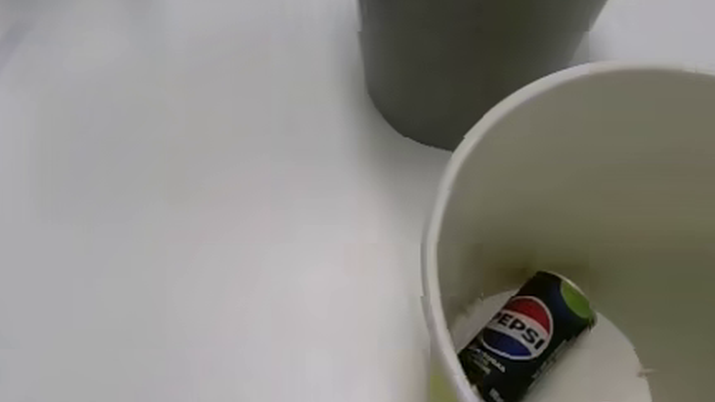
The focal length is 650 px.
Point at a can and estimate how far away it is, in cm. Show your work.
Pixel: (522, 338)
Endpoints: (493, 314), (549, 366)
Size in the image = √((549 - 493)² + (366 - 314)²) = 76 px
Physical size ≈ 4.9 cm
Depth = focal length · physical size / size in the image = 650 · 4.9 / 76 = 41.9 cm
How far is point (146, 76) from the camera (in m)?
0.551
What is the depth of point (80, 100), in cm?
53.9
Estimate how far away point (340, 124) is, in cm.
53.7
